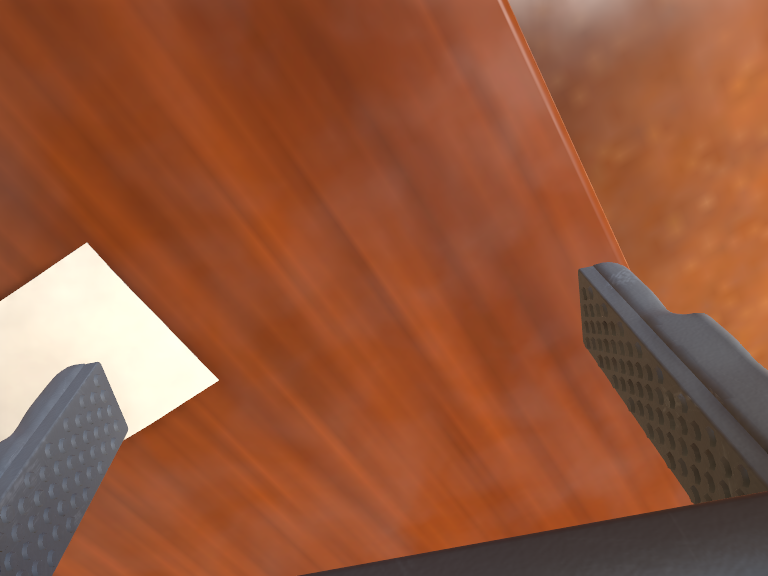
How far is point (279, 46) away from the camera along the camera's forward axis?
0.640 ft

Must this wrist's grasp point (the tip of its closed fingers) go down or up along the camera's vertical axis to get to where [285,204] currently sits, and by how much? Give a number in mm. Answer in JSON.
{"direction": "up", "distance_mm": 43}

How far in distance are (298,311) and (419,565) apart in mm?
181

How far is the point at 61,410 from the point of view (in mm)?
131

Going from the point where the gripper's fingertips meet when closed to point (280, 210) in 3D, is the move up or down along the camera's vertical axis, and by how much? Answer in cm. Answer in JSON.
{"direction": "up", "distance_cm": 4.1}

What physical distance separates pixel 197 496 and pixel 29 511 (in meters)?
0.17

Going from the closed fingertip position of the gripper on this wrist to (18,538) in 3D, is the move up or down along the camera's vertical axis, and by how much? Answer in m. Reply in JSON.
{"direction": "down", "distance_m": 0.027}

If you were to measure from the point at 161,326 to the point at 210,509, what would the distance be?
9.4 centimetres

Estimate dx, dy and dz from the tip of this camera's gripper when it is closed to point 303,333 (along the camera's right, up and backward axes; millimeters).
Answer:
(-21, -2, -92)

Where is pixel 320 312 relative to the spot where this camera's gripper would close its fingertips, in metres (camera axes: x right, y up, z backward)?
(-0.014, 0.006, -0.089)

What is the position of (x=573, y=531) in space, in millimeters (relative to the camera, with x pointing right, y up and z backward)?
(18, -23, -62)

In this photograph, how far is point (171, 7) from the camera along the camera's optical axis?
0.19 metres

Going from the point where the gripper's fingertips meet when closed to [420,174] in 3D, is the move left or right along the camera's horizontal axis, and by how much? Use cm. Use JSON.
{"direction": "right", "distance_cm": 2.2}

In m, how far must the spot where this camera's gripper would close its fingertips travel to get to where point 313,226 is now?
0.08

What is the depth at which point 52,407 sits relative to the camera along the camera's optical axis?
0.435ft

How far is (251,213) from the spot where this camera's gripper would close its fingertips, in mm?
86

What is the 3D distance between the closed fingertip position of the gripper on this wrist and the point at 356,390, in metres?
0.11

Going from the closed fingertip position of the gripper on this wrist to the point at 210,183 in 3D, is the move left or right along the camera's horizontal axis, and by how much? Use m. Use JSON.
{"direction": "left", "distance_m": 0.048}

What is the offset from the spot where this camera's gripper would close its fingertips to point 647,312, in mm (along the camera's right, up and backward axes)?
(59, 10, 31)

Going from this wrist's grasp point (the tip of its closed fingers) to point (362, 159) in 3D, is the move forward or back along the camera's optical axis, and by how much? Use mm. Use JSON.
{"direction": "forward", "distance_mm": 63}
